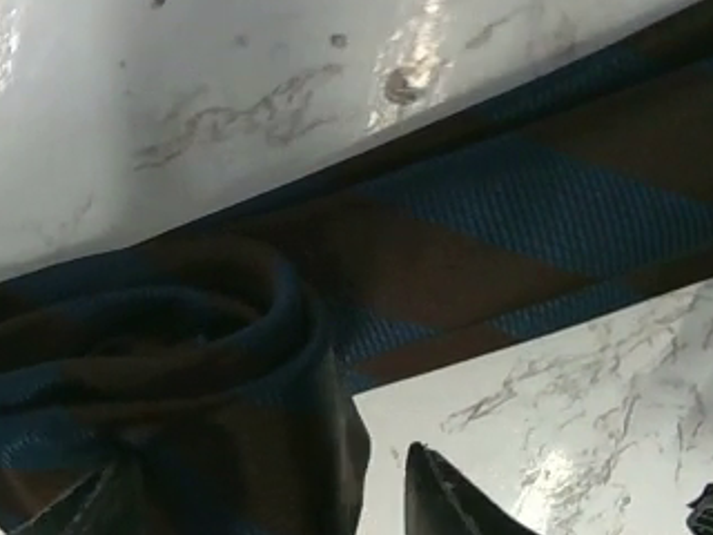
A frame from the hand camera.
Q: So how far away from us is the spot at [141, 364] in this picture (centimetres)?
A: 13.2
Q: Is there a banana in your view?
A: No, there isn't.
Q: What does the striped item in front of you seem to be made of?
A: Woven fabric
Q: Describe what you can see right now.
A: A blue-and-brown striped tie, partly rolled or folded over, lies on a shiny white marble-patterned surface, with dark gripper parts at the bottom edge.
